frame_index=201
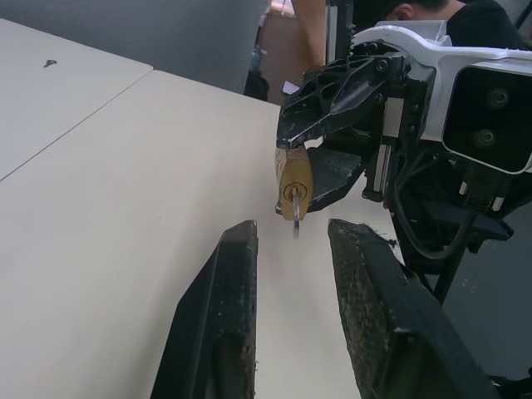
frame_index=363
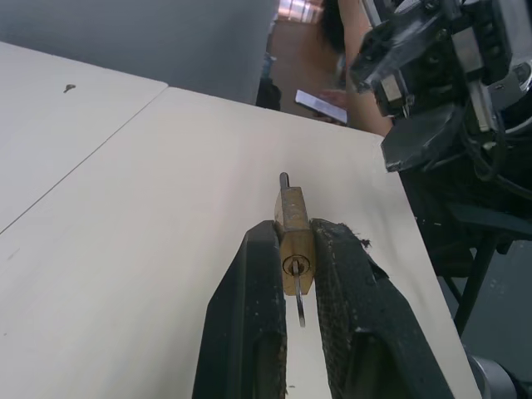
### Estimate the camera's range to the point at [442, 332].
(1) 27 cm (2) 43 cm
(1) 27 cm

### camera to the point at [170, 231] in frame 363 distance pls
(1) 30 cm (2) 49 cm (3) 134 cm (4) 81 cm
(1) 30 cm

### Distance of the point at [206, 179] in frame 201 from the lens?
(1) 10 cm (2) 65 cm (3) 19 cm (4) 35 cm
(4) 35 cm

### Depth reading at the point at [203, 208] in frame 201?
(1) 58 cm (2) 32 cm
(2) 32 cm

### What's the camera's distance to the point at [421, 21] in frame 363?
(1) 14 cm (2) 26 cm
(1) 14 cm

